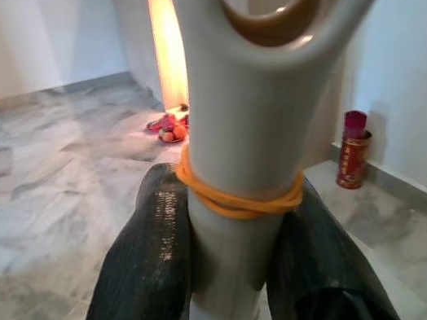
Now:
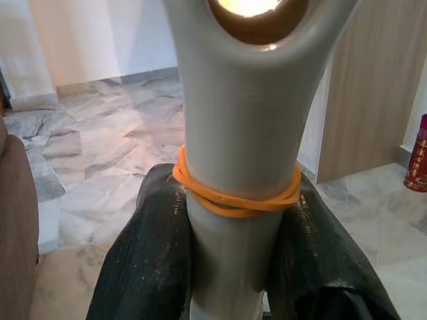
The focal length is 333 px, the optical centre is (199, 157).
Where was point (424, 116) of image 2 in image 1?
[346, 114]
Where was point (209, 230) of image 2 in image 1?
on the gripper
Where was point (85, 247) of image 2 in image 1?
[0, 280]
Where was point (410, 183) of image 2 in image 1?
[341, 181]
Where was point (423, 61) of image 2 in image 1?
[343, 58]
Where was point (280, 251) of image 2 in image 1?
on the gripper
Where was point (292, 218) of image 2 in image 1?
on the gripper
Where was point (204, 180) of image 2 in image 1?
moved
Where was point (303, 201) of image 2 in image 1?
on the gripper
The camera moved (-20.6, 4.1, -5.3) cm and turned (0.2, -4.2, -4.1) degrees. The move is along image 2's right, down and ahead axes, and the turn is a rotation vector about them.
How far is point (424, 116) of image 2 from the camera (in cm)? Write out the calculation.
In image 1: (346, 114)
Lens distortion: small
Corrected for the turn = (346, 114) rotated by (-0.2, 4.2, 4.1) degrees = (379, 126)
Disparity in x = 379 - 424 = -45 px
Pixels from centre = 379 - 199 = 180 px
Depth = (focal length × move right - pixels from centre × move ahead) / disparity = (333 × (-20.6) - 180 × (-5.3)) / (-45) = (-6859.8 - (-954)) / (-45) = -5905.8 / (-45) = 131.2 cm
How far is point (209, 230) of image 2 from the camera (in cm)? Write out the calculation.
In image 1: it moves with the camera, so can't triangulate
Depth ≈ 6.6 cm
